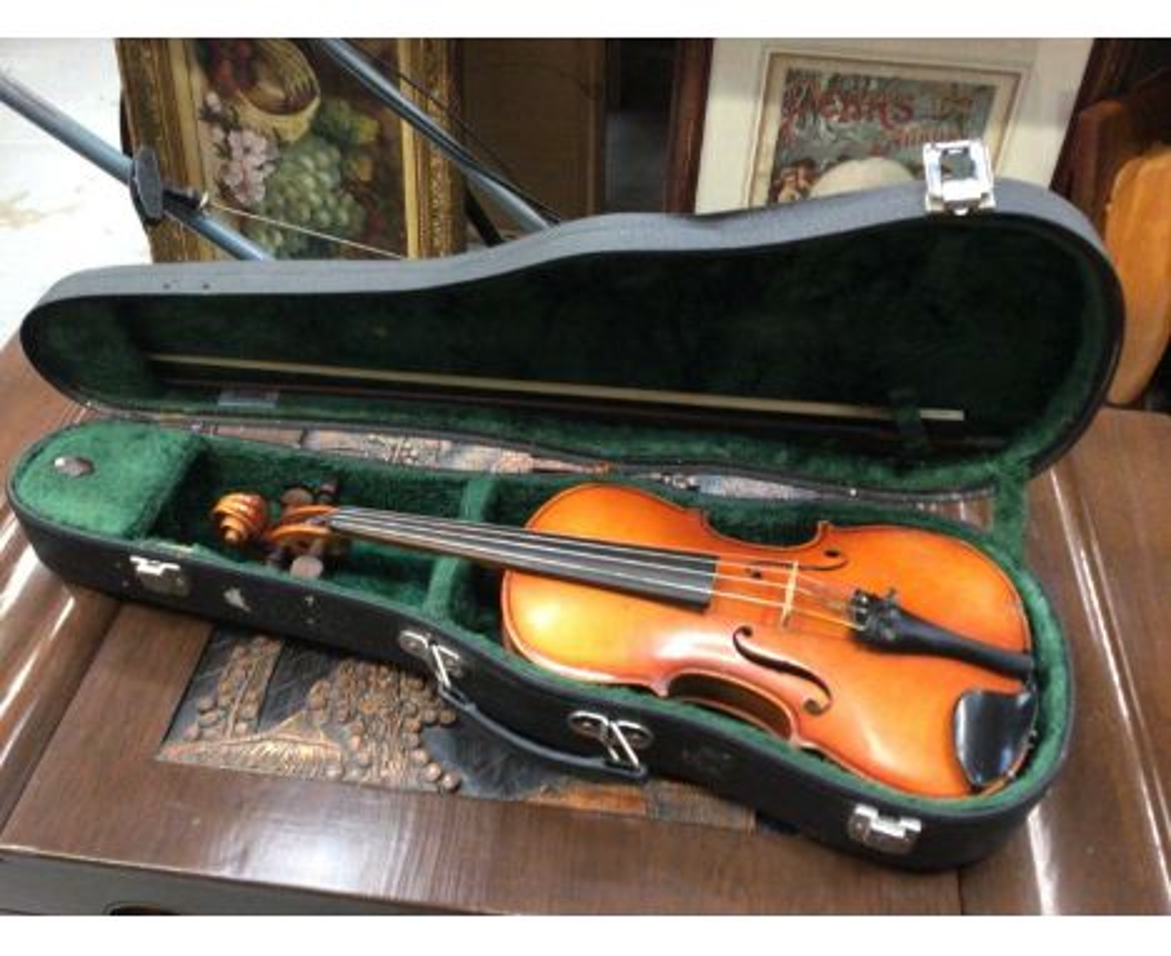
Need the closer of the framed print at (876,111) and the violin string at (539,549) to the camera.
(a) the violin string
(b) the framed print
a
In this picture, how far from the camera is the case lid at (646,341)?
(a) 10.4 inches
(b) 20.6 inches
(c) 80.2 inches
(d) 40.7 inches
d
Tell me if the violin at (739,619) is beyond 80 inches from the camera.
(a) No
(b) Yes
a
Relative to pixel (887,71), how far back does pixel (631,118) sit?
(a) 14.2 inches
(b) 8.1 inches
(c) 2.6 inches
(d) 4.6 inches
a
Tell me the distance from the viewpoint to the violin case at (601,326).
(a) 40.4 inches
(b) 69.3 inches
(c) 204.1 inches
(d) 118.9 inches
a
Any idea how far the violin case at (601,326) is from pixel (819,566)?
(a) 8.8 inches
(b) 20.5 inches
(c) 31.4 inches
(d) 13.4 inches
a
Estimate how far from the lens the metal clasp at (614,737) is.
(a) 18.9 inches
(b) 155.6 inches
(c) 77.1 inches
(d) 38.2 inches
d
